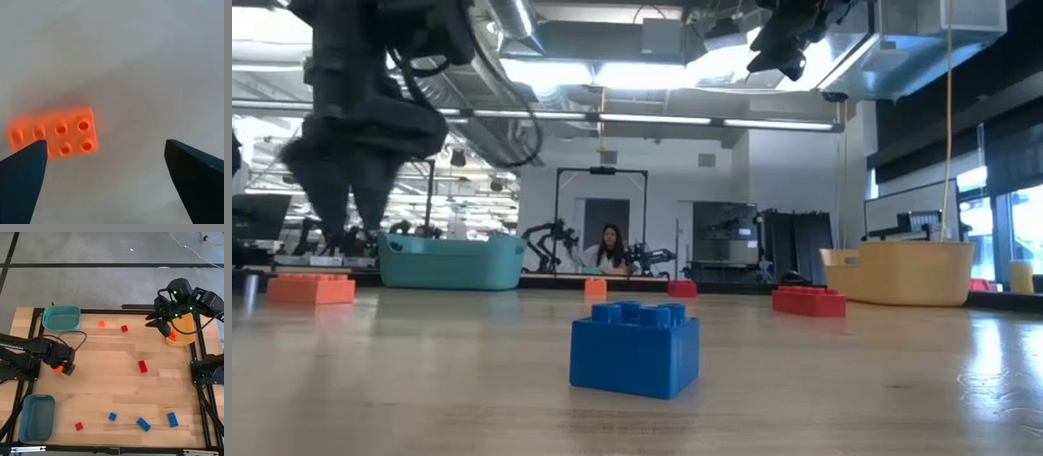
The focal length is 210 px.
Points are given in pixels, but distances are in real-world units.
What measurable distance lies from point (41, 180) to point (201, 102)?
148 millimetres

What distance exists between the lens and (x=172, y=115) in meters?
0.184

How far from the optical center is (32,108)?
0.157m

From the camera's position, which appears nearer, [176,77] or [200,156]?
[200,156]

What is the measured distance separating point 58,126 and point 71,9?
83mm

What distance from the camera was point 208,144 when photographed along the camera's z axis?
0.655 feet

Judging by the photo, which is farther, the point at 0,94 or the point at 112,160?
the point at 112,160

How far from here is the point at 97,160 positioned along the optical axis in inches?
7.21

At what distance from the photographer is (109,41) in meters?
0.155

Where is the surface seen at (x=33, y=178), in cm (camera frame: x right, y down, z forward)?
(-3.3, 2.8, 8.2)

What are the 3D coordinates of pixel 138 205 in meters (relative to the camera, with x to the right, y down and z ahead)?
(0.026, 0.093, 0.207)

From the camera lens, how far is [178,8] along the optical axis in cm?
15.8

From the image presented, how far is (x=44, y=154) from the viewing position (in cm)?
9.6

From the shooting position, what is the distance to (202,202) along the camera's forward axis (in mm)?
80

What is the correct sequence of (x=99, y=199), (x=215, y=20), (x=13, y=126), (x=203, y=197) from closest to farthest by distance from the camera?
1. (x=203, y=197)
2. (x=13, y=126)
3. (x=215, y=20)
4. (x=99, y=199)

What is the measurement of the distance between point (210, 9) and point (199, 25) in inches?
0.51

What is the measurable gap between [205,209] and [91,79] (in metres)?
0.114

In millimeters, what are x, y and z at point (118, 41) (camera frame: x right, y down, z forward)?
(4, -53, 156)

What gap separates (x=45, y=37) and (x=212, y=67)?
13.4 cm

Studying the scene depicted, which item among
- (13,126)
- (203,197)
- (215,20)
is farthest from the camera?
(215,20)

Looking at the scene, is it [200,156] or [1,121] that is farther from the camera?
[1,121]

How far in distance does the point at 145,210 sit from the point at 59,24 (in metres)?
0.189

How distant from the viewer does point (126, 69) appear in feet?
0.536
